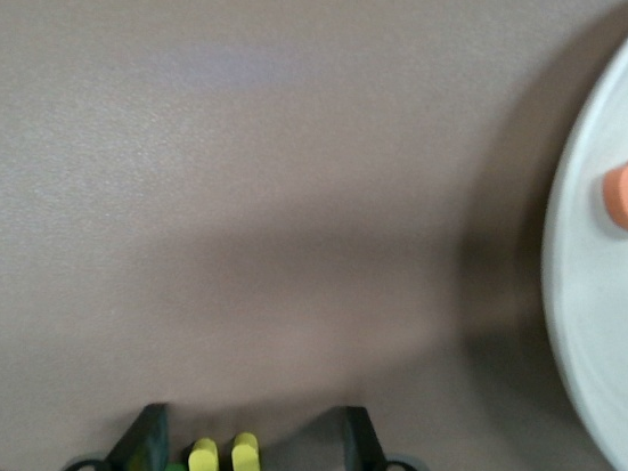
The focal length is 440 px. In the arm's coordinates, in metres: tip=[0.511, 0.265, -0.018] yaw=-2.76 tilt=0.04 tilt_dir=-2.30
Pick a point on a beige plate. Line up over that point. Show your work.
Beige plate: pixel (593, 334)
Going straight down, the gripper lands at: (258, 427)
Error right in the picture: about 0.116 m
Error up in the picture: about 0.036 m
Picture right, in the arm's axes = (cos(yaw), sin(yaw)) = (cos(-2.76), sin(-2.76)) = (-0.928, -0.372)
Picture up, in the arm's axes = (-sin(yaw), cos(yaw)) = (0.372, -0.928)
Move = error right * picture right + error up * picture up = 0.116 * (-0.928, -0.372) + 0.036 * (0.372, -0.928) = (-0.094, -0.077) m
New position = tip + move = (0.511, 0.265) + (-0.094, -0.077) = (0.417, 0.188) m
Distance to move = sqrt((-0.094)^2 + (-0.077)^2) = 0.122 m
Already lined up (within 0.02 m)? 0.122 >= 0.02, so no
